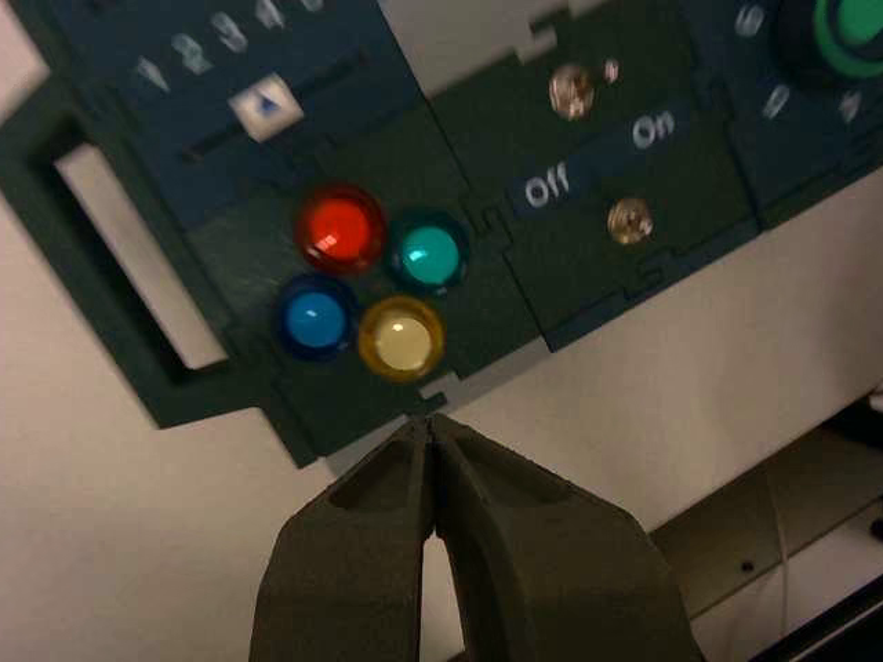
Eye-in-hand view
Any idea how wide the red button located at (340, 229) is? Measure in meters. 0.032
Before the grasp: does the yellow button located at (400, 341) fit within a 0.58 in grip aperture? no
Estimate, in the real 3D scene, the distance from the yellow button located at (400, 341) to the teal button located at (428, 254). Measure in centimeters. 3.3
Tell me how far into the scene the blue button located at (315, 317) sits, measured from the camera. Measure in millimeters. 215
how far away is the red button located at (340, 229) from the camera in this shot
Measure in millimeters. 210
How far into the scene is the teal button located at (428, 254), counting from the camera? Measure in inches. 8.5
